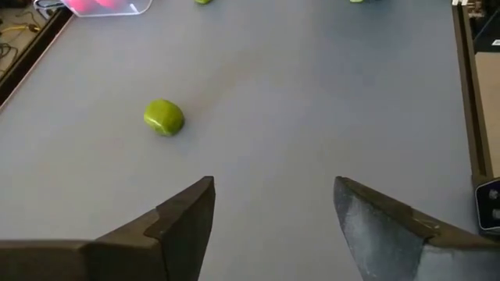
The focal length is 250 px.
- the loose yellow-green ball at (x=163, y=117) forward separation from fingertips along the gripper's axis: 23 cm
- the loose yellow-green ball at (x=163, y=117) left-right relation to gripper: left
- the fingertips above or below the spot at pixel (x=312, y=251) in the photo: above
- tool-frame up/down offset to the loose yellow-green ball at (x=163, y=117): 3 cm down
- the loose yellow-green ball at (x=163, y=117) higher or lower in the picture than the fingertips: higher
